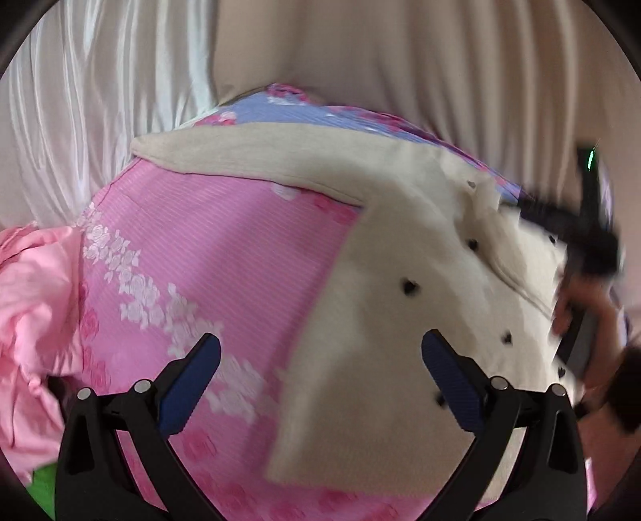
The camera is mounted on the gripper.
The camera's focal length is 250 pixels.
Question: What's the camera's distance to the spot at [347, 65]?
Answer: 15.2 inches.

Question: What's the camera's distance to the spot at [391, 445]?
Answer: 7.0 inches.

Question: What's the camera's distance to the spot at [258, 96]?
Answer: 17.1 inches.

